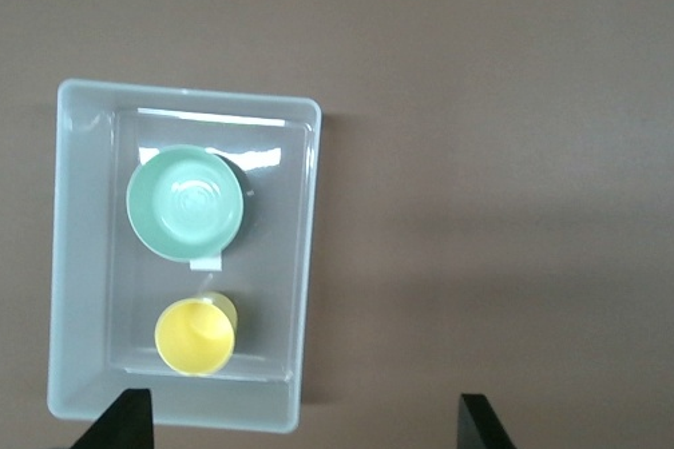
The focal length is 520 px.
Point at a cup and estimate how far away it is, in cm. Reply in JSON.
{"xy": [194, 330], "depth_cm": 54.6}
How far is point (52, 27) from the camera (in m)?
0.561
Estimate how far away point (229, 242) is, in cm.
58.5
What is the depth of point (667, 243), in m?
0.597
